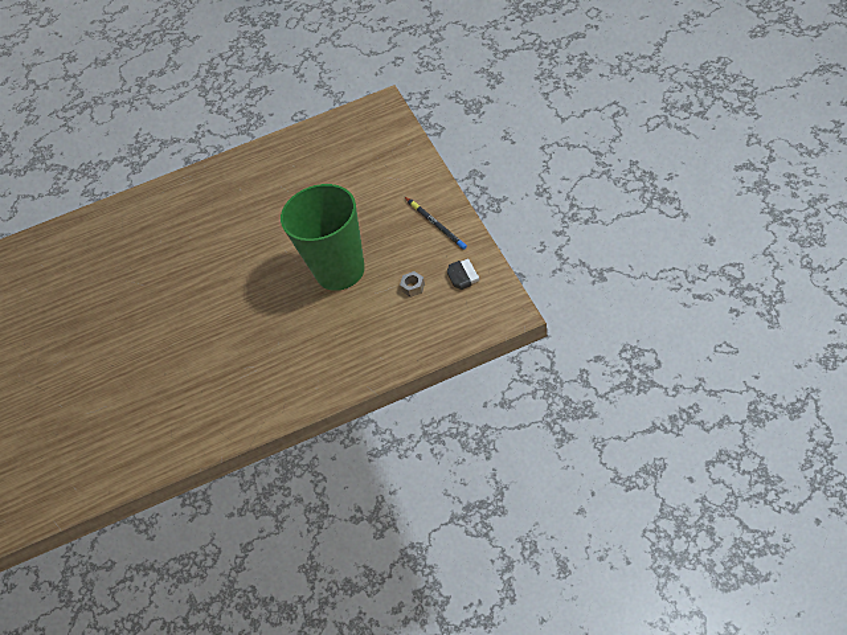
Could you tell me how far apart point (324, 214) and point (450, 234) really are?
157 mm

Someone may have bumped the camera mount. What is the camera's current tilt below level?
52 deg

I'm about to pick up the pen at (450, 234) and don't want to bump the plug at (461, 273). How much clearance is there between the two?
22 mm

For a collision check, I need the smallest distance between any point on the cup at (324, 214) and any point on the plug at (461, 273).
104 mm

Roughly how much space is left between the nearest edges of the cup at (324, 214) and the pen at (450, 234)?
97 mm

